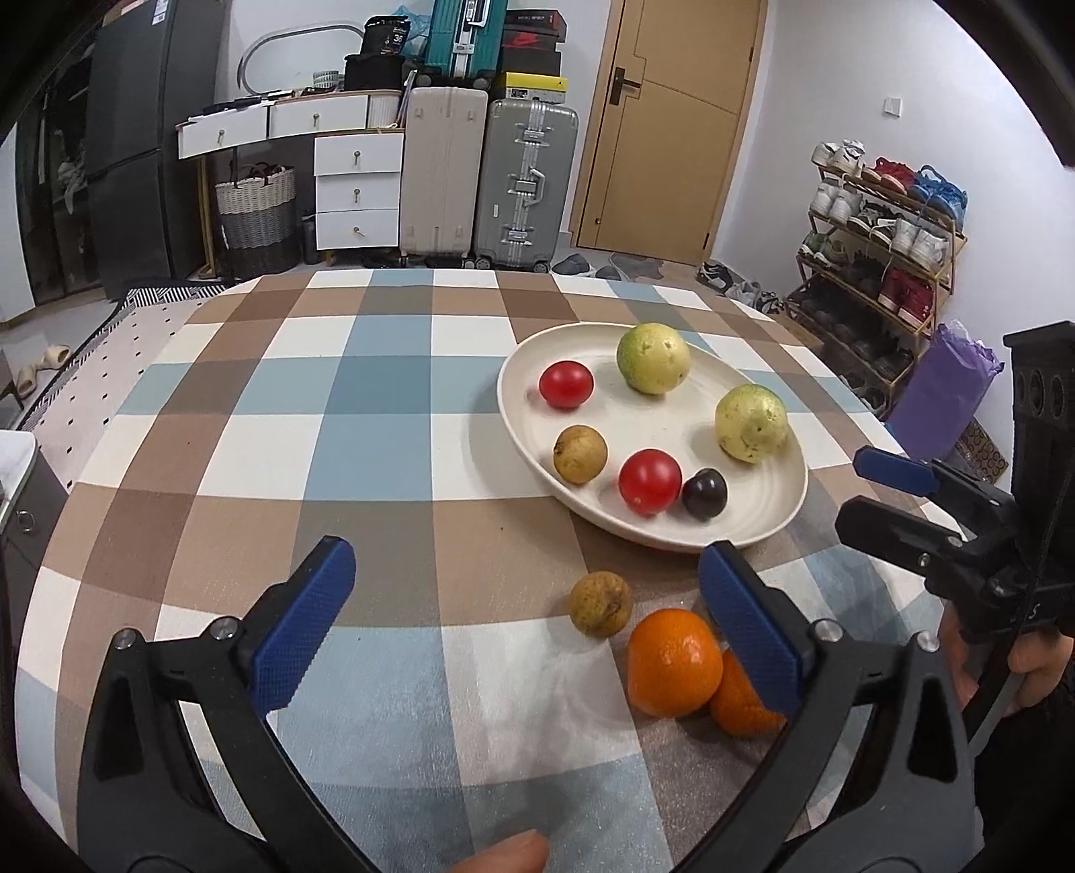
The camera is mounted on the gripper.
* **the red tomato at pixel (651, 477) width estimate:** 1.3 in
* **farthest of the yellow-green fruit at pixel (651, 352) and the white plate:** the yellow-green fruit
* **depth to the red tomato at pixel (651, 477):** 8.0 in
